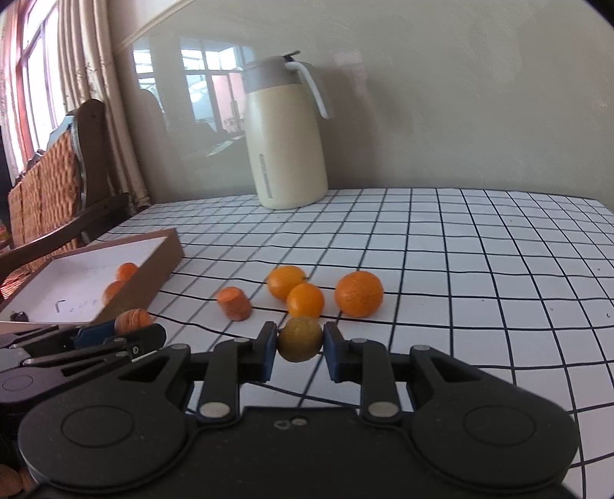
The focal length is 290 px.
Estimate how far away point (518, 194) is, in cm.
39.5
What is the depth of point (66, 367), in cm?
9.6
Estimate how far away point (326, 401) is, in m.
0.17
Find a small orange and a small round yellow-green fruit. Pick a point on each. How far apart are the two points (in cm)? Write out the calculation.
Small orange: pixel (306, 298), depth: about 22.7 cm
Small round yellow-green fruit: pixel (301, 338), depth: about 12.2 cm
Offset across the image: about 0.5 cm
Depth offset = 22.7 - 12.2 = 10.5 cm
Straight-line distance = sqrt(offset across the image^2 + depth offset^2) = sqrt(0.5^2 + 10.5^2) = 10.5 cm
